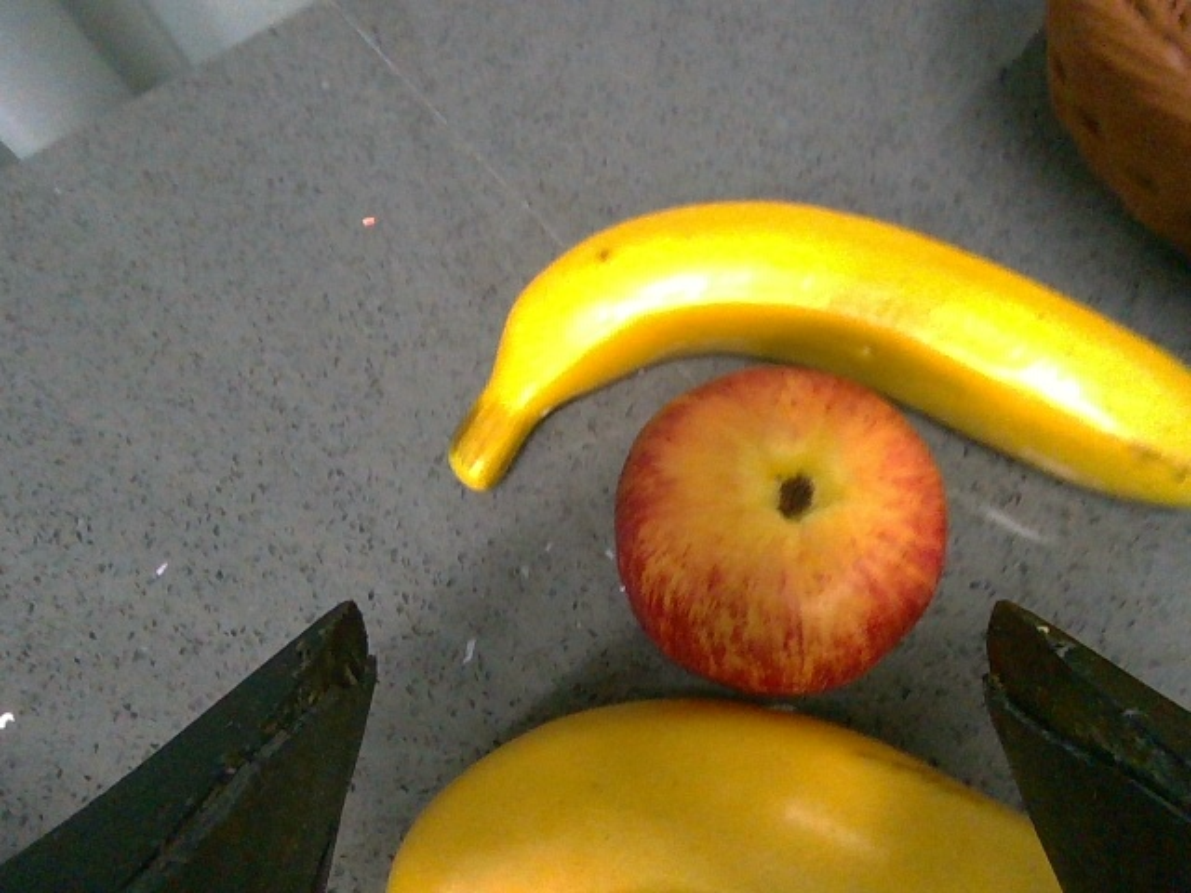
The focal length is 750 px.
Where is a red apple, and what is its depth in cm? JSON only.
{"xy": [780, 527], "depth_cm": 13.7}
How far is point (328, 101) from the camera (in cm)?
29.3
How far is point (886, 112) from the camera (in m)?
0.256
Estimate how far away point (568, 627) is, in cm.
19.4
